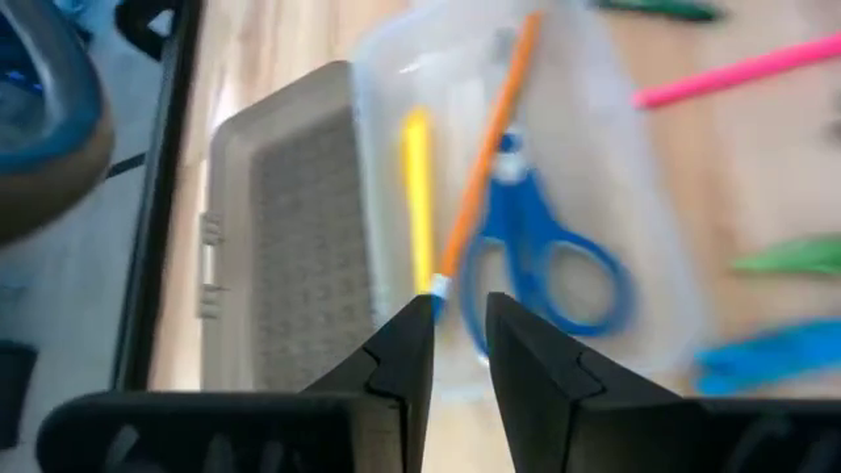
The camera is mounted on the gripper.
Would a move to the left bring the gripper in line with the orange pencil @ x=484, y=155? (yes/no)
No
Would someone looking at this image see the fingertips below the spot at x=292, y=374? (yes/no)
No
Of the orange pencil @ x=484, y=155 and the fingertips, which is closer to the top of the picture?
The orange pencil @ x=484, y=155
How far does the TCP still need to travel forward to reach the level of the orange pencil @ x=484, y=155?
Roughly 131 millimetres
